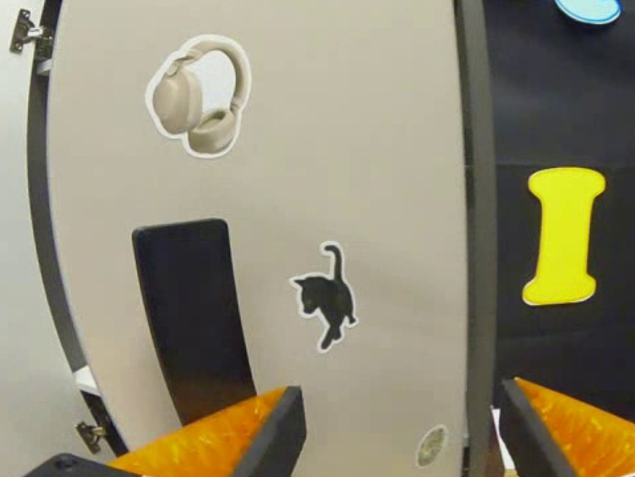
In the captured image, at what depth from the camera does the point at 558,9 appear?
2.009 feet

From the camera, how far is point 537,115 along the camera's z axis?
0.660 m

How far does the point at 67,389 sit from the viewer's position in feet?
1.534

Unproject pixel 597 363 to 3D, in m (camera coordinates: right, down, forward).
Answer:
(0.591, 0.332, 0.742)

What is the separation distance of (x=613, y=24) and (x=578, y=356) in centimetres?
80.4

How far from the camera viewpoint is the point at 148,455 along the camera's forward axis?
0.098 metres

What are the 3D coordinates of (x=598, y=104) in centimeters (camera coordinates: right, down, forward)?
(52.4, -28.2, 63.0)

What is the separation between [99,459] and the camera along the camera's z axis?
0.483 m

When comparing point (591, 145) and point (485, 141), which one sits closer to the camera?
point (485, 141)

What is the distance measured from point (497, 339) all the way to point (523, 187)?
343mm

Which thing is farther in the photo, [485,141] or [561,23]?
[561,23]

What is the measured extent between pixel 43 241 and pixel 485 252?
20.45 inches

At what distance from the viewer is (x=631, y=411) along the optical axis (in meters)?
0.763

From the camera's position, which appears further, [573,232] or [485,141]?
[573,232]

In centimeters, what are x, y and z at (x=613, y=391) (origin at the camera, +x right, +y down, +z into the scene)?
(66.4, 43.6, 75.4)

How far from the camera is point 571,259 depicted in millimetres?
699

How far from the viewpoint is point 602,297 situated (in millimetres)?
706

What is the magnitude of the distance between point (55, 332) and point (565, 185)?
869 millimetres

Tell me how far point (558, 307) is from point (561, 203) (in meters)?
0.237

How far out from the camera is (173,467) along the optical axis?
9.4cm

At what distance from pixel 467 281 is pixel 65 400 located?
537 mm
